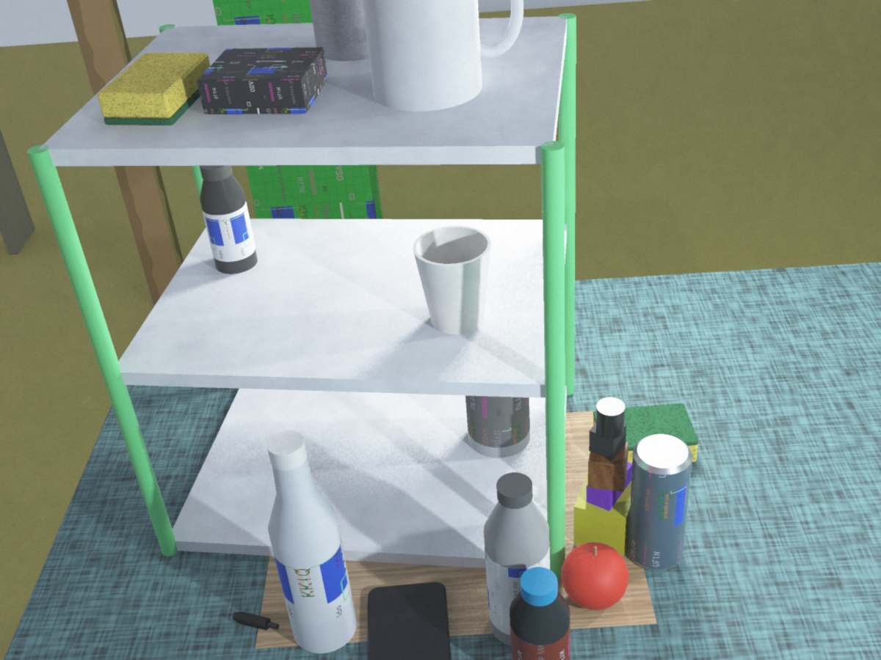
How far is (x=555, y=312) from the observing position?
2.602ft

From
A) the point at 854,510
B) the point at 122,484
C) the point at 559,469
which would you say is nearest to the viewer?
the point at 559,469

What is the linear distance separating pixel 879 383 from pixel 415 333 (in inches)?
23.47

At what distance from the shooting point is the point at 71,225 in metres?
0.817

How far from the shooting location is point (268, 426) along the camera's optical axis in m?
1.170

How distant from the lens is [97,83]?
106.60 inches

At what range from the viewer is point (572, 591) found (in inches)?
36.18

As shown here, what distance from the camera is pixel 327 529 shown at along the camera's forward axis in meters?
0.851

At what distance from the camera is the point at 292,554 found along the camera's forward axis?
2.780ft

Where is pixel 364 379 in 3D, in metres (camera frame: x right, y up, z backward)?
(-0.066, -0.043, -0.871)

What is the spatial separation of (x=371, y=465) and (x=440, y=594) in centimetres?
19.4

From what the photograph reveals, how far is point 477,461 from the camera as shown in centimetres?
109.6

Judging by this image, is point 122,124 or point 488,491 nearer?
point 122,124

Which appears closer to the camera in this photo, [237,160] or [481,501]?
[237,160]

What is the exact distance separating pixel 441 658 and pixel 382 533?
0.160 meters

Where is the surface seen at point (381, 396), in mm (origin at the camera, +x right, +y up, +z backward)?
(-70, -79, -1201)

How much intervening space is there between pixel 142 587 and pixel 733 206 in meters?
2.803

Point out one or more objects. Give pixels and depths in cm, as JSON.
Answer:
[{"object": "sponge", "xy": [153, 89], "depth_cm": 79.3}]
